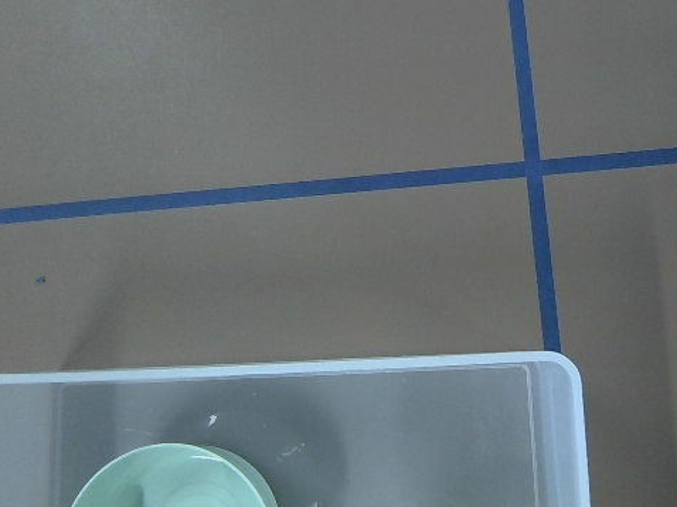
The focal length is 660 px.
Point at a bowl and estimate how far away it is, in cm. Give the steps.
Pixel: (172, 487)
Endpoints: (88, 482), (266, 482)
Size in pixels = 266 - 88 = 178 px
Physical size ≈ 9.6 cm
Depth = focal length * physical size / size in pixels = 660 * 9.6 / 178 = 35.6 cm
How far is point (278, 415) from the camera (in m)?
0.395
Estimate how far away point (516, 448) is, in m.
0.382
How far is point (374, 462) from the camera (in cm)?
38.7
